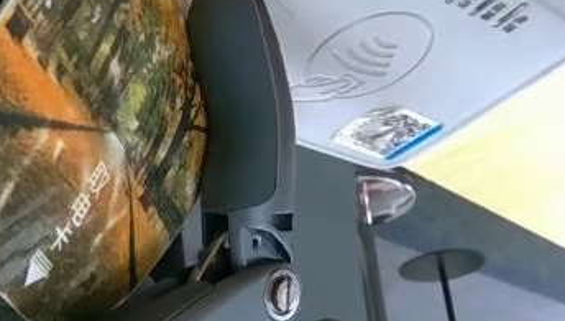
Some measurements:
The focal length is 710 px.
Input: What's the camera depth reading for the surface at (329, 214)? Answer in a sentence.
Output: In this image, the depth of the surface at (329, 214) is roughly 1.36 metres.
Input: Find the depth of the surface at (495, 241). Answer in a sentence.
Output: The camera is separated from the surface at (495, 241) by 2.36 metres.
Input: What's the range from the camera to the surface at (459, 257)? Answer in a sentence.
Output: The camera is separated from the surface at (459, 257) by 2.44 metres.
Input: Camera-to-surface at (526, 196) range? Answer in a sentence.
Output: The estimated depth of the surface at (526, 196) from the camera is 0.31 metres.
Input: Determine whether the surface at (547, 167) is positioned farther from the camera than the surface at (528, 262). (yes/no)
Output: No.
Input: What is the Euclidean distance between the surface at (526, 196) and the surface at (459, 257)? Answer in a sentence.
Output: Going straight from the surface at (526, 196) to the surface at (459, 257) covers 2.21 metres.
